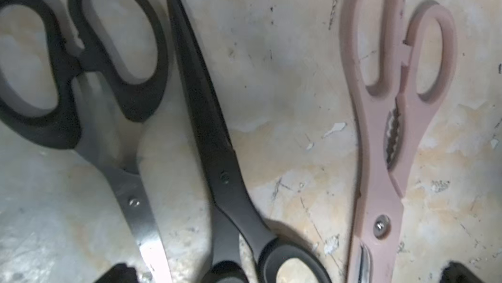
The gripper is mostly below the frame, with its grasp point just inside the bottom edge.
Q1. Estimate how much forward motion is left before the fingertips draw even with the all-black matte scissors at pixel (222, 176). Answer in centimetres. Just the number.
A1. 4.1

Q2. If the end effector should aim straight at the all-black matte scissors at pixel (222, 176), what in-plane move is needed (centimetres)?
A2. left 3.0 and up 0.2

